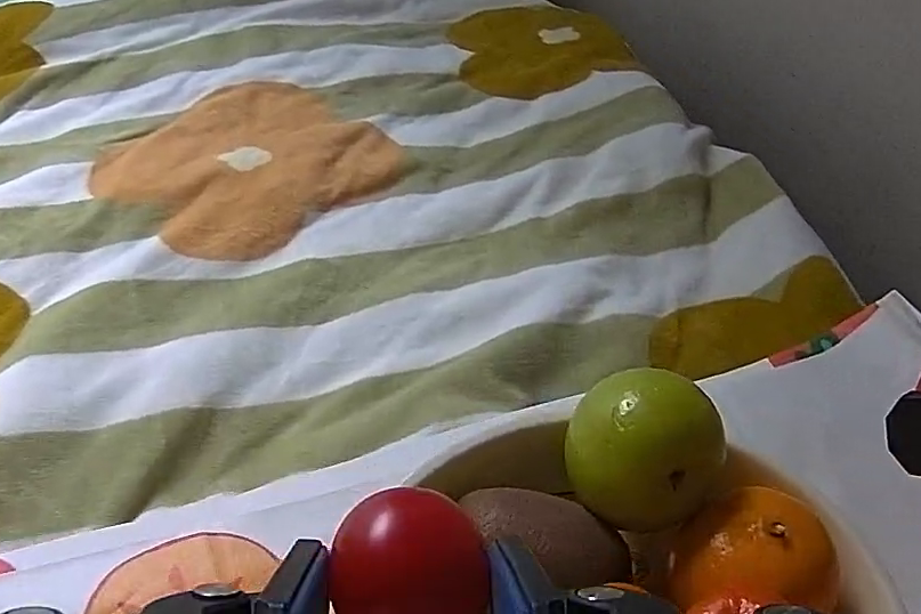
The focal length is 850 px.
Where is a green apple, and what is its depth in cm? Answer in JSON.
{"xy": [644, 443], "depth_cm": 25.9}
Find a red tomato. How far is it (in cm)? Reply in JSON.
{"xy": [410, 566], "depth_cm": 13.9}
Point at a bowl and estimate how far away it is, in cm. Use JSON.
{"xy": [524, 453], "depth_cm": 29.9}
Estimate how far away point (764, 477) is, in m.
0.29
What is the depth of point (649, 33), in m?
1.11
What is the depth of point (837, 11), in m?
0.81
